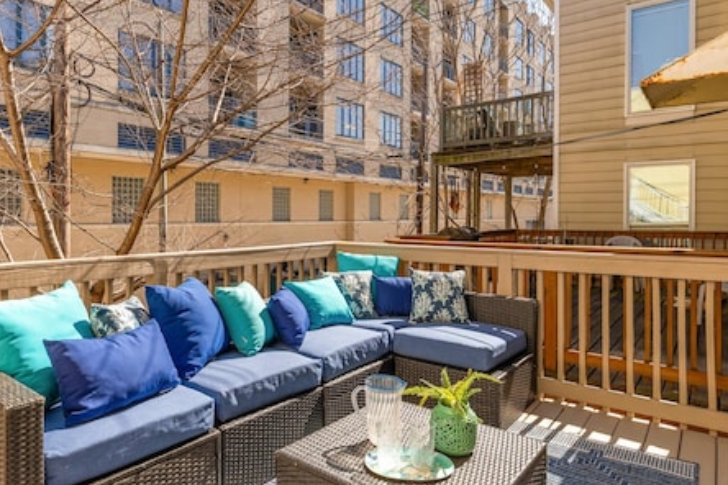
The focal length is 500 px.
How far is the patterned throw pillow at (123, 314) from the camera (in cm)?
246.5
